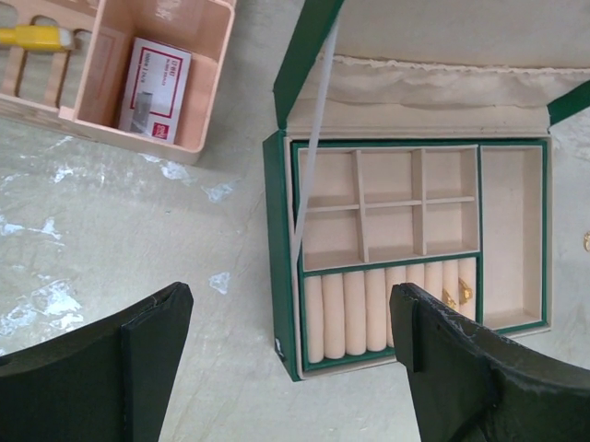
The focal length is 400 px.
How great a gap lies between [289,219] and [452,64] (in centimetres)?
13.8

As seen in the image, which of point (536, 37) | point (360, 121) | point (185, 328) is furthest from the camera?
point (360, 121)

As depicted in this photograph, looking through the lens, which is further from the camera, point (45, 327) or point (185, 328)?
point (45, 327)

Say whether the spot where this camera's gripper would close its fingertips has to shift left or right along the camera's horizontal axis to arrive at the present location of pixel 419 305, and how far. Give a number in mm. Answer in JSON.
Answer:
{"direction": "right", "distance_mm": 38}

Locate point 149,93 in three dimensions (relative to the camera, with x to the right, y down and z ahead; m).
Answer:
(-0.098, -0.086, 0.273)

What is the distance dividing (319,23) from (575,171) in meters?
0.362

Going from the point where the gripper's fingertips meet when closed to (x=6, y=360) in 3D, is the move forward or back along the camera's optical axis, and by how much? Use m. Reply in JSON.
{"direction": "back", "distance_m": 0.070}

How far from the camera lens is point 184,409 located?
1.015ft

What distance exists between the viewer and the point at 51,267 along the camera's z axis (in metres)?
0.281

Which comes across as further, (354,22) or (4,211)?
(4,211)

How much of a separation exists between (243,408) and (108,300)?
0.446ft

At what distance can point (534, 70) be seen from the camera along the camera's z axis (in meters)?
0.243

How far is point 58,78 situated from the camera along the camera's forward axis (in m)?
0.273

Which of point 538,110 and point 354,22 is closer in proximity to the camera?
point 354,22

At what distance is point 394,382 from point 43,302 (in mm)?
289

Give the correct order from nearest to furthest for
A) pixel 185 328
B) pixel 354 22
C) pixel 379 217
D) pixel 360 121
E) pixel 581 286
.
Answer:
pixel 185 328
pixel 354 22
pixel 360 121
pixel 379 217
pixel 581 286

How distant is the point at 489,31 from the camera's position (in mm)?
204

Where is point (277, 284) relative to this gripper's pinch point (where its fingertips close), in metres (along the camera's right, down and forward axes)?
(-0.013, 0.021, 0.147)

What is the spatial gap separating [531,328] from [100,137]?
0.354 m

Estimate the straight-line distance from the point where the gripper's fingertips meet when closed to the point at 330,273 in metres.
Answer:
0.128

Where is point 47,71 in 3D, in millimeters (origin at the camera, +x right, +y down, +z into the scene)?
(-164, -100, 272)

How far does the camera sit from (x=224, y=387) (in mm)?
316

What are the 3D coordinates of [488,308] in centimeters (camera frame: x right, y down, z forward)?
(16.4, 7.5, 32.6)

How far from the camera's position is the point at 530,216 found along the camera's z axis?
12.75 inches

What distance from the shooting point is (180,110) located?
28.6 centimetres

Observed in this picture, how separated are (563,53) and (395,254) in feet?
0.553

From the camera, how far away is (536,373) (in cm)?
6.6
